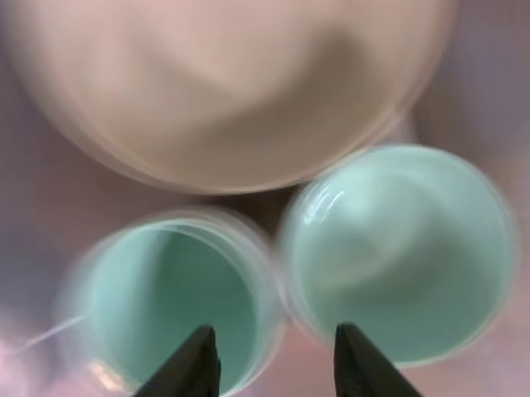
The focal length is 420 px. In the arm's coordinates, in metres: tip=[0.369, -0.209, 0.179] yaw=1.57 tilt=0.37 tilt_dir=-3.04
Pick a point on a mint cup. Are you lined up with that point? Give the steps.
Mint cup: pixel (399, 236)
Spot straight below the gripper: (289, 230)
Error right in the image ≈ 0.071 m
Error up in the image ≈ -0.005 m
Image right, in the arm's axes = (cos(yaw), sin(yaw)) = (cos(1.57), sin(1.57)) = (0.001, 1.000)
Image up, in the arm's axes = (-sin(yaw), cos(yaw)) = (-1.000, 0.001)
Move = error right × image right + error up × image up = 0.071 × (0.001, 1.000) + (-0.005) × (-1.000, 0.001) = (0.005, 0.071) m
New position = tip + move = (0.369, -0.209) + (0.005, 0.071) = (0.374, -0.138) m
Length of the move = √(0.005² + 0.071²) = 0.071 m
Lined up (within 0.02 m)? 0.071 ≥ 0.02, so no
